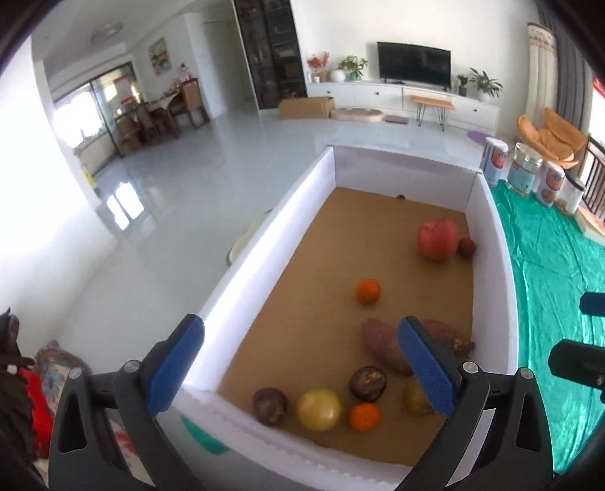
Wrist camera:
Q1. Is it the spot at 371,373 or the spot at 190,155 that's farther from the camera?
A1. The spot at 190,155

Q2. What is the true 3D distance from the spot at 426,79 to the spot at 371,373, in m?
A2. 2.98 meters

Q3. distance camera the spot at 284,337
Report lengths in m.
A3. 0.28 meters

